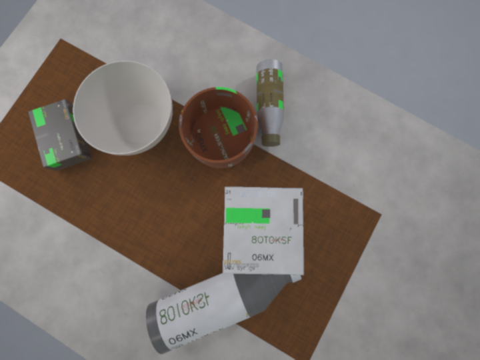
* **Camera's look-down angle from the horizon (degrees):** 82
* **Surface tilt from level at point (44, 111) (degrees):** 0
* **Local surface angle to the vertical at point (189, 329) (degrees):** 73
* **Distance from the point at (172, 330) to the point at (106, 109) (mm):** 347
